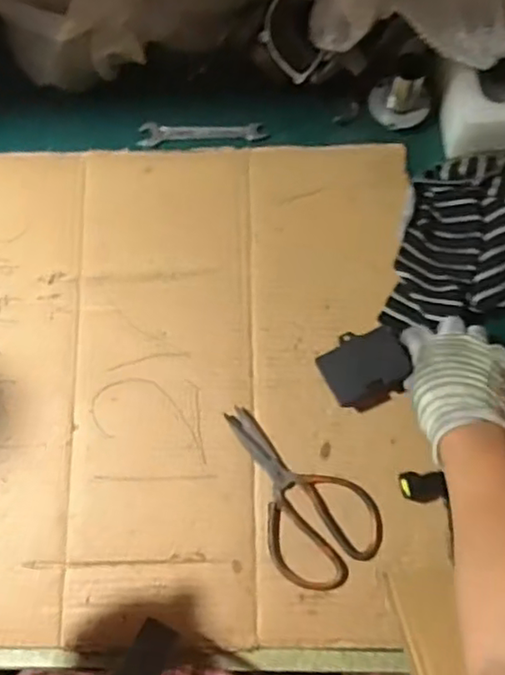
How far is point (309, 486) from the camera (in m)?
0.613
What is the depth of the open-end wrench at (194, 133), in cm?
73.2
